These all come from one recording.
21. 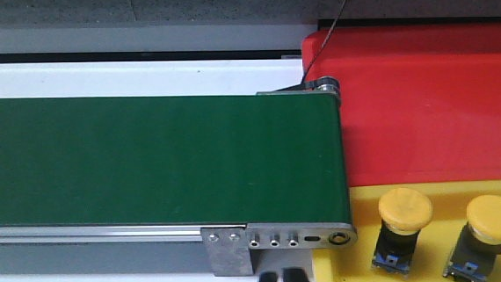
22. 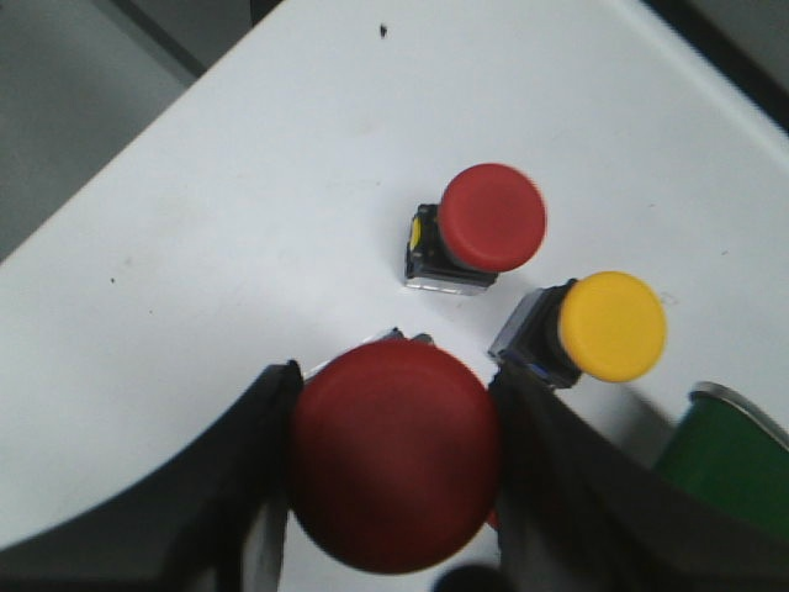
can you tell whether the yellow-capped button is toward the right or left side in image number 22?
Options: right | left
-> right
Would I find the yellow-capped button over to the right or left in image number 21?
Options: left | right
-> right
